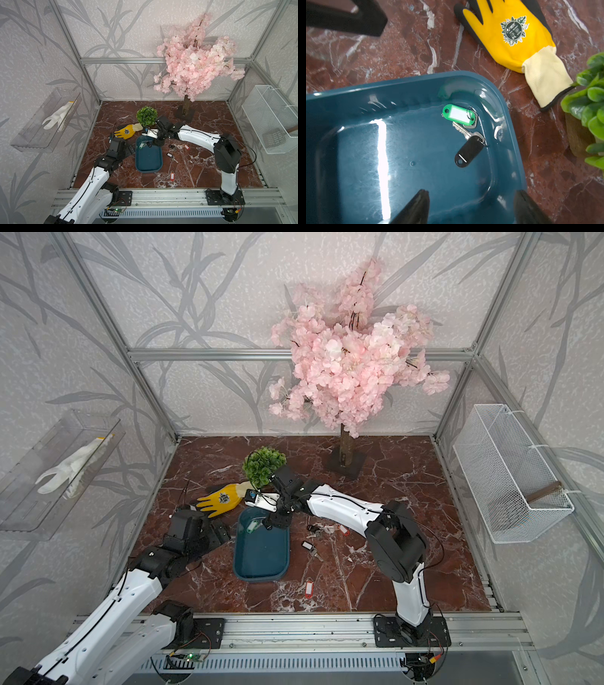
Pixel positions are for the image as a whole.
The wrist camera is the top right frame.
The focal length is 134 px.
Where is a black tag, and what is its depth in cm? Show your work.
Location: (469, 151)
Edge pixels: (457, 165), (480, 138)
Size in pixels = √((480 - 457)² + (165 - 138)²) = 35 px
Real size ≈ 4.8 cm
Depth = focal length · real size / size in pixels = 134 · 4.8 / 35 = 18.4 cm
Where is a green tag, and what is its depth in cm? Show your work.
Location: (459, 115)
Edge pixels: (442, 110), (474, 119)
Size in pixels = √((474 - 442)² + (119 - 110)²) = 33 px
Real size ≈ 4.8 cm
Depth = focal length · real size / size in pixels = 134 · 4.8 / 33 = 19.5 cm
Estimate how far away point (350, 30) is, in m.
0.083
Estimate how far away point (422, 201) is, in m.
0.083
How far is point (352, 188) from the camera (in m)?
0.167
